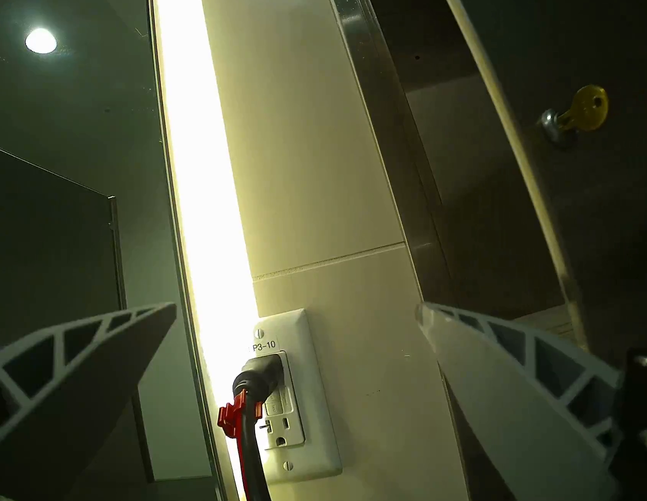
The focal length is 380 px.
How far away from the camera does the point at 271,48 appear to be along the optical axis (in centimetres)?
31.4

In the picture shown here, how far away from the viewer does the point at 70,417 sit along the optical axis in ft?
0.22

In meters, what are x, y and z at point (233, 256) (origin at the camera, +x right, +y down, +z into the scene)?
(-0.070, 0.007, 0.295)

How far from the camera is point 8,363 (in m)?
0.06

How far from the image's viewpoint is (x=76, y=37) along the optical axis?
121.2 centimetres

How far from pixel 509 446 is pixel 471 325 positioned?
0.099 ft

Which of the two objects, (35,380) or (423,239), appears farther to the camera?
(423,239)

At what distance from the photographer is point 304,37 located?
31.3 centimetres

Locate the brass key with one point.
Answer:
(584,101)

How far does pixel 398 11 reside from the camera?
31.1 centimetres

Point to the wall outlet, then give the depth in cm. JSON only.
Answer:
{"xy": [297, 399], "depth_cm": 27.6}

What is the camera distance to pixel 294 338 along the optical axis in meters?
0.28

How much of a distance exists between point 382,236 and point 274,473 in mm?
192

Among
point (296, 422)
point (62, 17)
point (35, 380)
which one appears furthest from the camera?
point (62, 17)

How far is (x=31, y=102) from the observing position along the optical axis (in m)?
1.29

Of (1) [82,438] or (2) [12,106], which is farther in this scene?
(2) [12,106]

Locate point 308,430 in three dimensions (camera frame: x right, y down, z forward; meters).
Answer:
(-0.010, 0.131, 0.274)

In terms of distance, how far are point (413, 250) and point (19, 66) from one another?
1.78m

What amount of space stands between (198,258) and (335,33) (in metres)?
0.23
